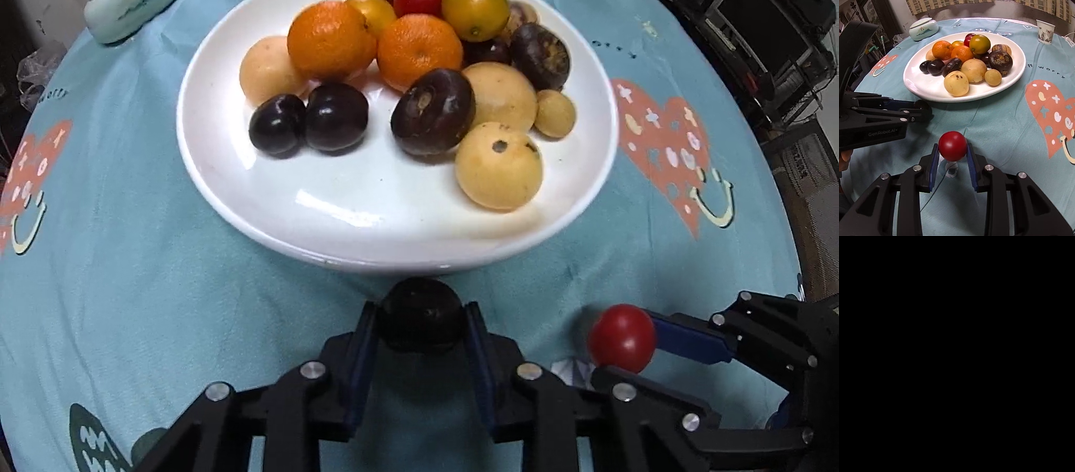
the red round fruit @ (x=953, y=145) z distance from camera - 10.9 cm.
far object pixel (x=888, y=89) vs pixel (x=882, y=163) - Pixel (x=888, y=89).
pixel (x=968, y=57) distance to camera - 17.9 cm.
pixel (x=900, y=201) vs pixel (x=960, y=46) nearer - Pixel (x=900, y=201).
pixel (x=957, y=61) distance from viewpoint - 16.4 cm.
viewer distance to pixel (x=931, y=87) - 19.9 cm.
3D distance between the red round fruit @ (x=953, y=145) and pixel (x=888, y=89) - 24.3 cm.
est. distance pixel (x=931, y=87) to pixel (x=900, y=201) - 18.9 cm.
